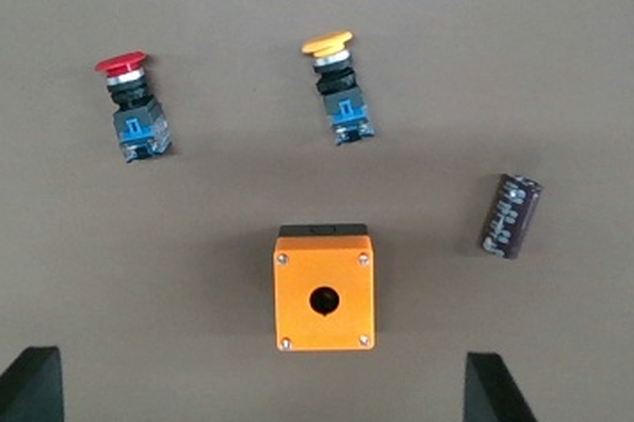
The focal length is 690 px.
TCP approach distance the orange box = 0.338 m
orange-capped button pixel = (336, 91)
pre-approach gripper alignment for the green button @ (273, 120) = not found
